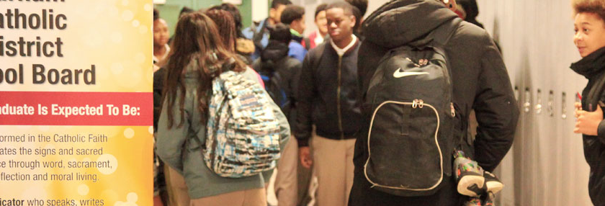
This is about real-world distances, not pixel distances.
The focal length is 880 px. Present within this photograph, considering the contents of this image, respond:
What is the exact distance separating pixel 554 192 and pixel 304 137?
1838mm

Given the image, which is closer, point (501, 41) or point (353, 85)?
point (353, 85)

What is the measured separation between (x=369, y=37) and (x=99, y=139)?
40.1 inches

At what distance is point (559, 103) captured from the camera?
19.1 feet

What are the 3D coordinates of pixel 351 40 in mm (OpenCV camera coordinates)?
(291, -372, 5247)

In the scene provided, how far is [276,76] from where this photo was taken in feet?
20.7

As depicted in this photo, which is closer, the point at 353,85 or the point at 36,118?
the point at 36,118

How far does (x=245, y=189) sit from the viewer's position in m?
3.75

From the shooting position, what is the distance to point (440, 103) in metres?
2.75

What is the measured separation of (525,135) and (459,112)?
380cm

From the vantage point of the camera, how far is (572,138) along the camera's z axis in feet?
18.5

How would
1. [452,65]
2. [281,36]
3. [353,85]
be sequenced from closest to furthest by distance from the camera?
[452,65] < [353,85] < [281,36]

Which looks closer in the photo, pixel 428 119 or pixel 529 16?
pixel 428 119

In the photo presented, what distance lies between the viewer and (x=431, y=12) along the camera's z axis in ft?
9.55

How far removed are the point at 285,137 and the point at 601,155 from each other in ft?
4.23

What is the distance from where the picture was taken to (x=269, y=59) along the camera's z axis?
6290 mm

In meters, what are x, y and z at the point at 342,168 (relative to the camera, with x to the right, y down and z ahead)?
(0.24, 0.39, 5.28)

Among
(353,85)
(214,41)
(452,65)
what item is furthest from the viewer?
(353,85)

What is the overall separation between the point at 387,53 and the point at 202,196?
1176 mm

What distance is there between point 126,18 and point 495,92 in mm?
1243

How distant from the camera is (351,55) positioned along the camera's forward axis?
17.1 feet

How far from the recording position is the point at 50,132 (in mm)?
2459

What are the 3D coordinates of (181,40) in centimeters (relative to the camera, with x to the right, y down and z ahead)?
(-52, -27, 382)
